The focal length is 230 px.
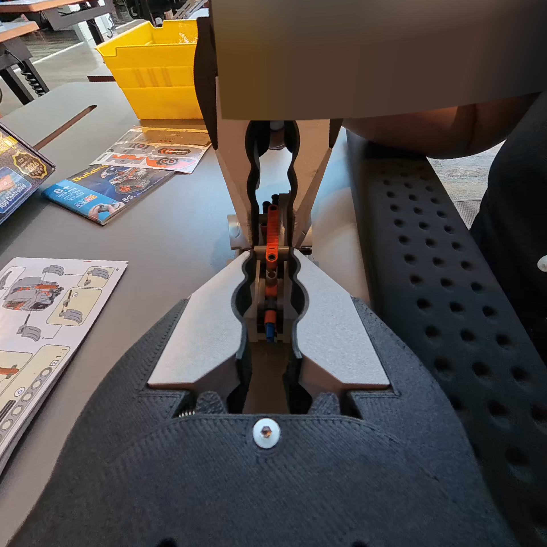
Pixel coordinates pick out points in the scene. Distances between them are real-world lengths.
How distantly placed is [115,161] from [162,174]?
9.2 centimetres

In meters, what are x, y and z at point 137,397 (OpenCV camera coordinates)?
(-0.036, 0.033, 0.061)

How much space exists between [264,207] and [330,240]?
0.09 m

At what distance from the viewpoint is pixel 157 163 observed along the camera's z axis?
0.34 metres

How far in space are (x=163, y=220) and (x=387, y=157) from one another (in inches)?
11.39

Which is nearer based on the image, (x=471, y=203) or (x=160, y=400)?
(x=160, y=400)

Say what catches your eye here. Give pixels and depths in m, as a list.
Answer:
- open instruction booklet (44,310): 0.203 m
- blue booklet (109,192): 0.299 m
- sticker sheet (153,153): 0.358 m
- grey table (177,236): 0.253 m
- yellow bin (153,77): 0.376 m
- black perforated mat (444,266): 0.192 m

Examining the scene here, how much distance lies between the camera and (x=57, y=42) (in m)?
3.78

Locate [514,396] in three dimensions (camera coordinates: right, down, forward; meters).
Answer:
(0.143, 0.073, 0.135)

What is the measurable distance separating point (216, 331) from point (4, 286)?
0.28m

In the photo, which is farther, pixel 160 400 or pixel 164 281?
pixel 164 281

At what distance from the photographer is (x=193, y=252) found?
239 mm

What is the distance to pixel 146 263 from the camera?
23.3cm

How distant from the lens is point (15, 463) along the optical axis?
14.2 cm

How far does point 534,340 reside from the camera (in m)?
0.16

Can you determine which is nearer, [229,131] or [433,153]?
[229,131]

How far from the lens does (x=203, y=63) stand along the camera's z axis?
0.444 ft

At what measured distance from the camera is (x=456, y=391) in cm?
13.8
